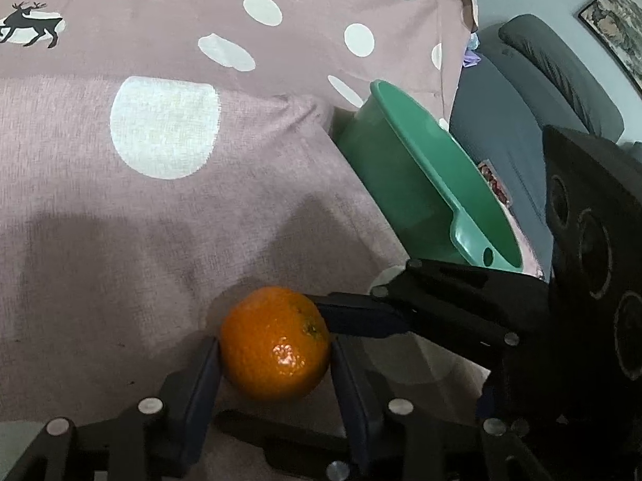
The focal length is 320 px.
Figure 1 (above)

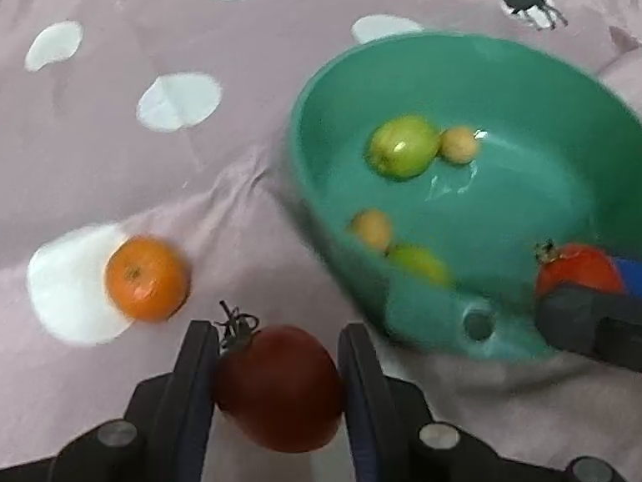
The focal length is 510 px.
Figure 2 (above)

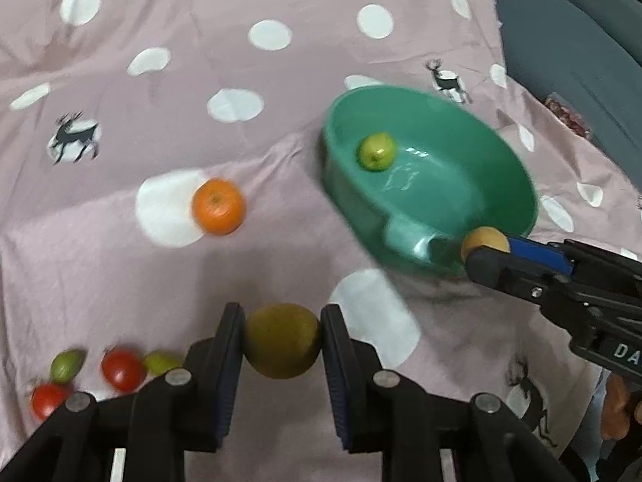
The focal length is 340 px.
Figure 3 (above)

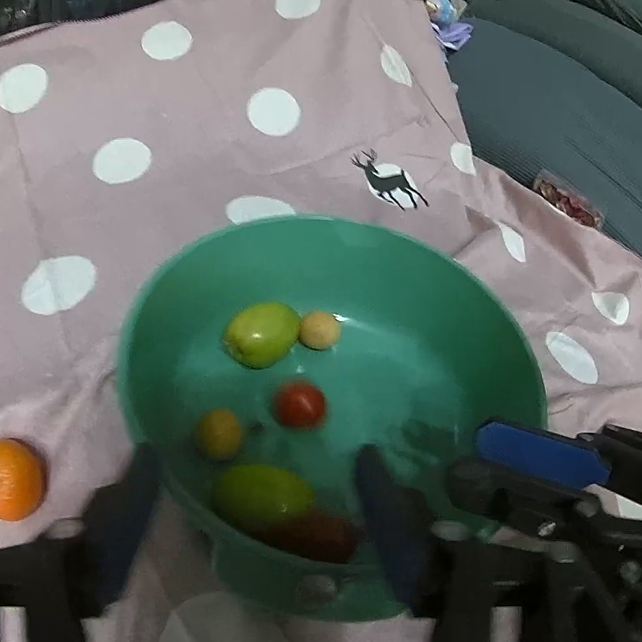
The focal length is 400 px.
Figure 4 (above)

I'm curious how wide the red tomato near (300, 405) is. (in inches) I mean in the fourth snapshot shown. My estimate is 1.2 in.
